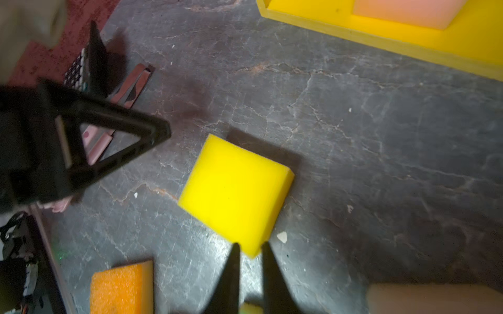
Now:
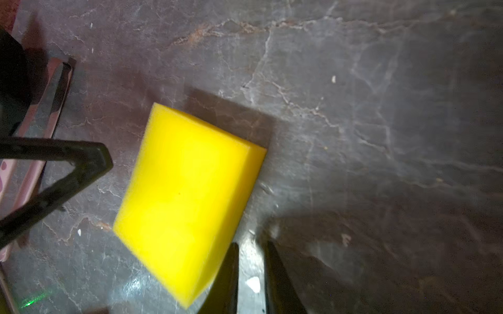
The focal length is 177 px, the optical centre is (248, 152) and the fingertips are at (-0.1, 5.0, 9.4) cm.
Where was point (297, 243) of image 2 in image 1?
[317, 210]
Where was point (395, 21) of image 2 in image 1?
[389, 83]
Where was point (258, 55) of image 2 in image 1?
[301, 88]
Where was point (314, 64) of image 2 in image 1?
[338, 99]
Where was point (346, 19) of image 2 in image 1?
[361, 77]
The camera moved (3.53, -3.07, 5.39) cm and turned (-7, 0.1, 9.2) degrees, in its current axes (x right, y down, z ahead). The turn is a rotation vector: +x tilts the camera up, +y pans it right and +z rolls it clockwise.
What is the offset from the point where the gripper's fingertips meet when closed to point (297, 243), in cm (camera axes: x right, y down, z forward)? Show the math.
Match in image 1: (317, 210)
Lens distortion: small
Corrected for the turn = (317, 210) rotated by (7, -0.1, -9.2) degrees = (321, 176)
Shift in y = 176 - 243 = -67 px
Pixels from centre = 176 - 152 = 24 px
Depth = (focal length * move down - pixels from centre * move ahead) / shift = (177 * (-3.07) - 24 * 5.39) / (-67) = (-543.39 - 129.36) / (-67) = -672.75 / (-67) = 10.0 cm
Right of the camera ~ 2.8 cm
Down from the camera ~ 4.8 cm
From the fingertips = (right, down, depth) - fingertips = (2.8, 4.8, 10.0) - (-0.1, 5.0, 9.4) = (2.9, -0.2, 0.6) cm
Between the fingers? maybe
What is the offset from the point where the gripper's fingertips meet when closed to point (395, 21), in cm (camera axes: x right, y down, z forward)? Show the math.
Match in image 1: (389, 83)
Lens distortion: small, but non-square pixels can throw off triangulation
Depth ~ 8.8 cm
Right of the camera ~ 7.4 cm
Down from the camera ~ -6.1 cm
From the fingertips = (right, down, depth) - fingertips = (7.4, -6.1, 8.8) - (-0.1, 5.0, 9.4) = (7.5, -11.1, -0.6) cm
Between the fingers? no
